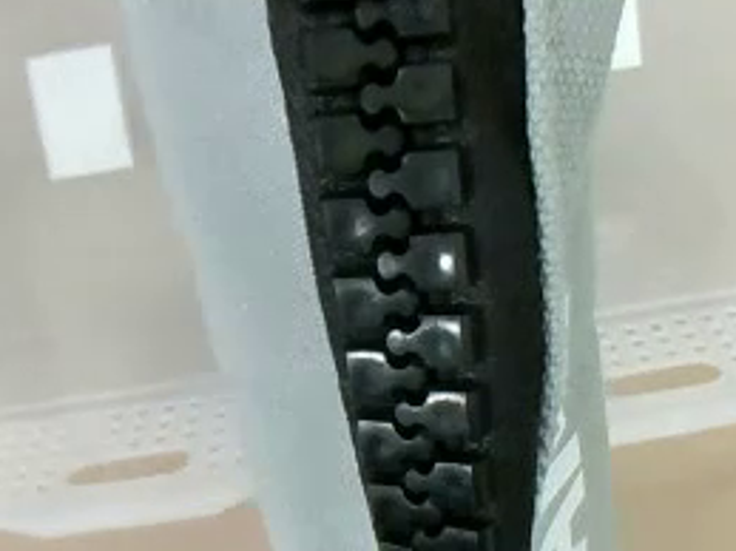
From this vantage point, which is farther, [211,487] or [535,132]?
[211,487]

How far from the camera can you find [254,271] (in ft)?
0.50

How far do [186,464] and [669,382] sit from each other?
0.19 meters

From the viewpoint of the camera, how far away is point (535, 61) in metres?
0.09

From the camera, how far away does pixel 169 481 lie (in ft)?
1.26

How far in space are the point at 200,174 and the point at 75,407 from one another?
31.8cm

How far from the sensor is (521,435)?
0.322ft

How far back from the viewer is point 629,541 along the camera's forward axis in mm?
485

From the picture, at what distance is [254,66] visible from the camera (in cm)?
13.5

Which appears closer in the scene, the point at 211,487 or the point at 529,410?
the point at 529,410

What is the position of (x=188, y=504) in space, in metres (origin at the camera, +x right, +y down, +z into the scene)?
(-0.068, 0.086, 0.381)

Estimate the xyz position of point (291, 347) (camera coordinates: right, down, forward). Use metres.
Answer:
(-0.012, 0.011, 0.157)

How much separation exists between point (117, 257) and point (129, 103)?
0.07 meters

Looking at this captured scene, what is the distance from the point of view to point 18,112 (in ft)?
1.31

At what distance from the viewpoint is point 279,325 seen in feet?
0.51

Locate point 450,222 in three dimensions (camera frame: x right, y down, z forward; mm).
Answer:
(7, -5, 91)

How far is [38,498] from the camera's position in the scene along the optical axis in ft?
1.27

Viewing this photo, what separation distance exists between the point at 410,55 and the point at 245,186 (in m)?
0.06

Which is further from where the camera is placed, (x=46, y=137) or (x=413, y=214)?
(x=46, y=137)

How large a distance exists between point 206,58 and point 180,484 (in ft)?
0.89

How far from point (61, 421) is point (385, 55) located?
38.4 cm
